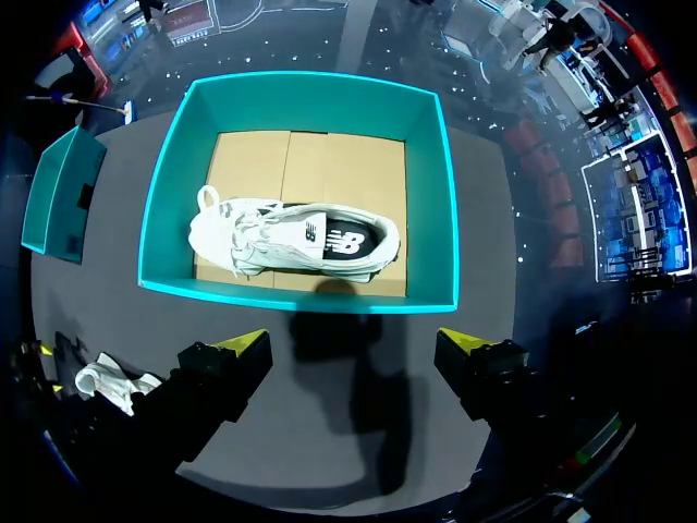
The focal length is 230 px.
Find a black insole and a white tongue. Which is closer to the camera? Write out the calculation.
Black insole: pixel (352, 240), depth ~ 30.6 cm
White tongue: pixel (303, 231), depth ~ 25.4 cm
Compare the depths: 25.4 < 30.6
Closer: white tongue
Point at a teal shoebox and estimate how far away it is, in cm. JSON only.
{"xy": [279, 100], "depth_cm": 28.5}
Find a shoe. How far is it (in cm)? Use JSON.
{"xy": [247, 236], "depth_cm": 24.5}
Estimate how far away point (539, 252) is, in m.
0.442
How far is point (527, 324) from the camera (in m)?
0.411
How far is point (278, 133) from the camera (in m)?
0.357
